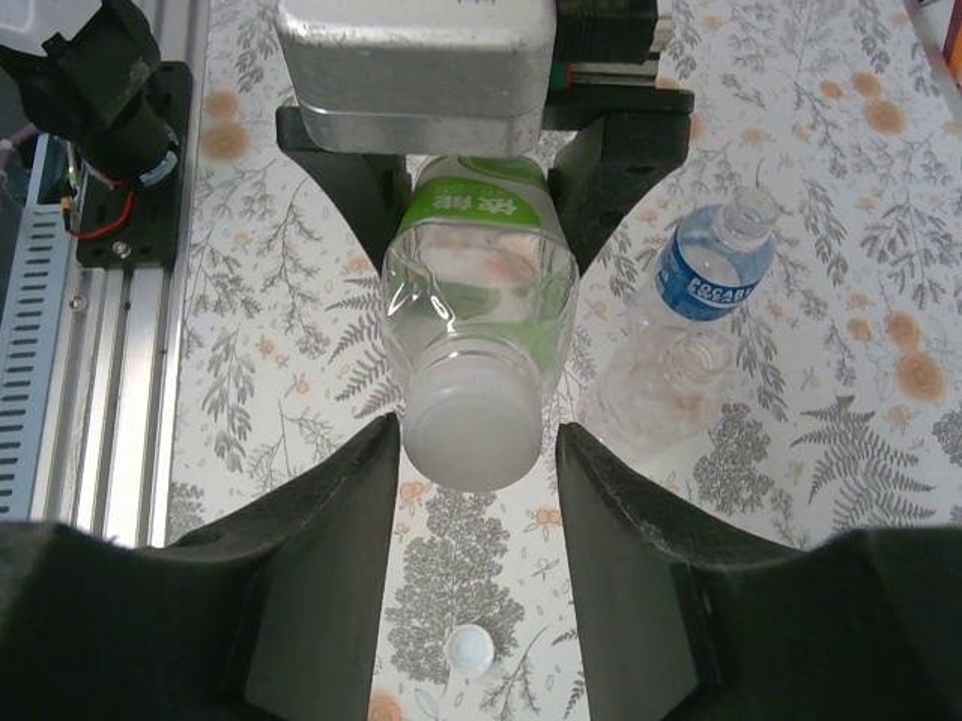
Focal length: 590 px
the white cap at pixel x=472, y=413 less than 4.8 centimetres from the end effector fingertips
Yes

